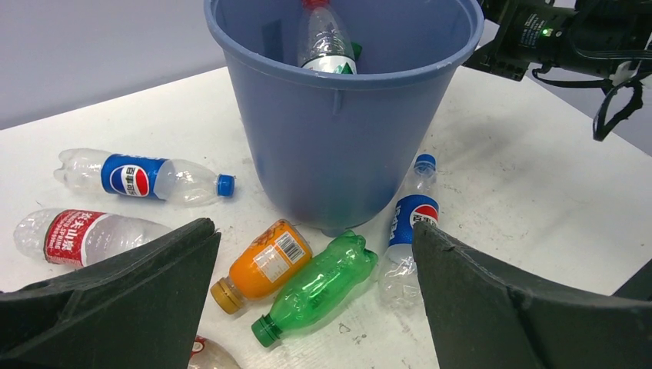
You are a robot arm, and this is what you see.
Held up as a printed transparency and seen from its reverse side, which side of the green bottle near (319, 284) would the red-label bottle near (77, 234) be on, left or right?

right

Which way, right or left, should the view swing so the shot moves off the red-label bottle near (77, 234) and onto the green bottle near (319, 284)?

right

